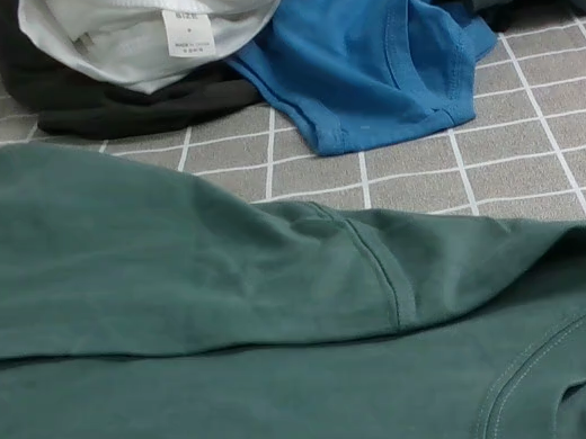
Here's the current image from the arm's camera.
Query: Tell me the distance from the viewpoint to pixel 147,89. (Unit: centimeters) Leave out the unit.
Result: 61.5
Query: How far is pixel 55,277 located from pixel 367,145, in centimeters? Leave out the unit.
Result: 17.4
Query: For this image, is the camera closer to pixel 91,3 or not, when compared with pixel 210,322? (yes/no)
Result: No
